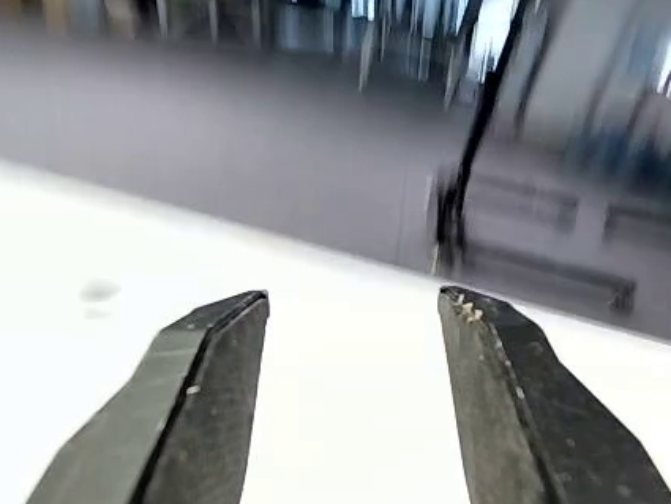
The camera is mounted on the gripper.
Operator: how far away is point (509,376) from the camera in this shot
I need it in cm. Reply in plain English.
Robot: Maybe 6.6 centimeters.
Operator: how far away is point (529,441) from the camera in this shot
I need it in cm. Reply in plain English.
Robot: Maybe 5.8 centimeters.
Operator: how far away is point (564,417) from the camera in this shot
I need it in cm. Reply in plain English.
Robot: Maybe 6.0 centimeters.
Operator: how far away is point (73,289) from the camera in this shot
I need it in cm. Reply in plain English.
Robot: Maybe 34.5 centimeters.
